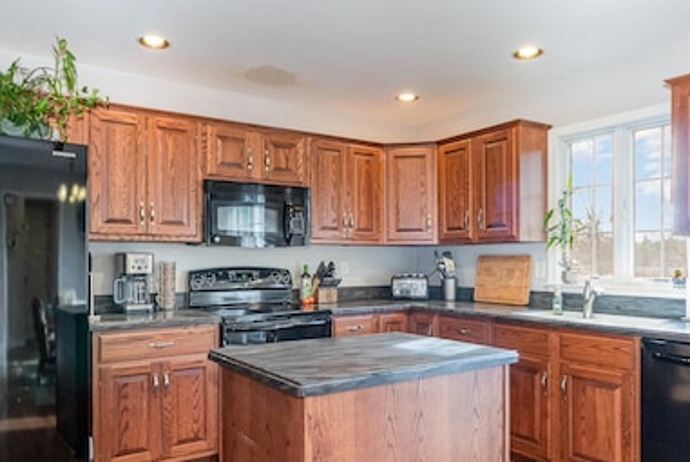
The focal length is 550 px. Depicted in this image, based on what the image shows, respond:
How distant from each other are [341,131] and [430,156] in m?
0.79

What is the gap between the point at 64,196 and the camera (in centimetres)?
258

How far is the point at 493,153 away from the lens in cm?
404

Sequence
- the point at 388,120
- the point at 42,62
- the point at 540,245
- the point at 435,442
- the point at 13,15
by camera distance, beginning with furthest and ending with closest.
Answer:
the point at 388,120 → the point at 540,245 → the point at 42,62 → the point at 13,15 → the point at 435,442

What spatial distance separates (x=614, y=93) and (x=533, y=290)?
1.39 meters

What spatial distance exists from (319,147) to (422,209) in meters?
0.97

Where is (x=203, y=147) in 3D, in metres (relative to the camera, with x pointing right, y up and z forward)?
(-0.92, 0.53, 3.63)

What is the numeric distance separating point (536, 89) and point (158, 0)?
266cm

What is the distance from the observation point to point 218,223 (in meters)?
3.64

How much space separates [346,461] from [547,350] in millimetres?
1957

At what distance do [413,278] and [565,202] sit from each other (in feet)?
4.30

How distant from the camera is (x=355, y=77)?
12.5ft

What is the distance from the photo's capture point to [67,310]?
8.41ft

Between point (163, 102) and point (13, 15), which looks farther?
point (163, 102)

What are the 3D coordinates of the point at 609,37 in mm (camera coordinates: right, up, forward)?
(1462, 1061, 3221)

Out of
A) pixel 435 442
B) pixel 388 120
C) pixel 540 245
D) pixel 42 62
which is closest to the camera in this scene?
pixel 435 442

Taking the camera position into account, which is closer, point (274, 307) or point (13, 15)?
point (13, 15)

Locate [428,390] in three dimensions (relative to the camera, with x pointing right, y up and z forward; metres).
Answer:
(0.27, -0.52, 1.75)

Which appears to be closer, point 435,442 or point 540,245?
point 435,442

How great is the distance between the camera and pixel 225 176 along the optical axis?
3707 mm

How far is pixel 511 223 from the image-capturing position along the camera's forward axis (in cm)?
388

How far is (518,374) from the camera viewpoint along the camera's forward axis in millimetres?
3296

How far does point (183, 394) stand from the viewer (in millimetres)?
3127
